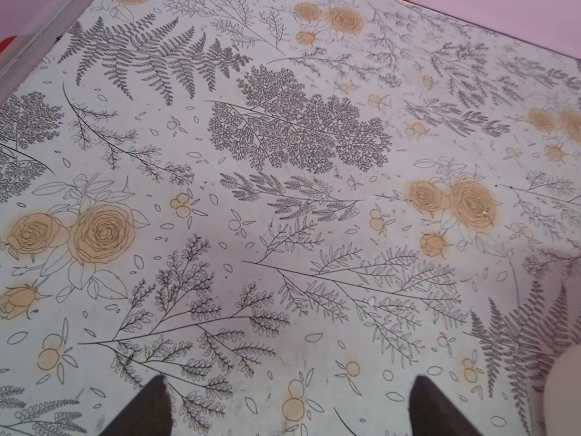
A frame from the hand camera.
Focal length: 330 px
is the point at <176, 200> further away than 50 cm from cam no
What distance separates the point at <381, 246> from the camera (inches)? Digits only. 9
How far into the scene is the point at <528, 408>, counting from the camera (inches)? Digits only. 8
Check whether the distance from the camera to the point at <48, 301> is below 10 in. yes
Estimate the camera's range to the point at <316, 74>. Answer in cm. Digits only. 30
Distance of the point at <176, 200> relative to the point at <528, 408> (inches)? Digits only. 10
